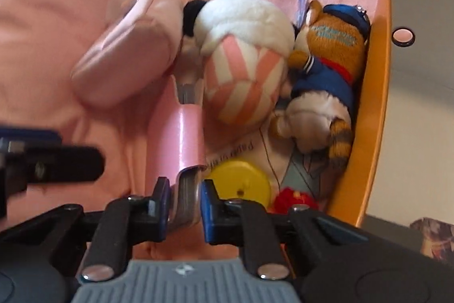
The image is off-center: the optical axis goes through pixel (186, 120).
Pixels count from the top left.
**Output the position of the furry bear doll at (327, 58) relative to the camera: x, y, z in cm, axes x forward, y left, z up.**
(20.4, -10.5, 4.3)

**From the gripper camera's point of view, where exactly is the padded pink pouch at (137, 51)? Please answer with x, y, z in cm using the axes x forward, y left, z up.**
(19.8, 3.4, 4.4)

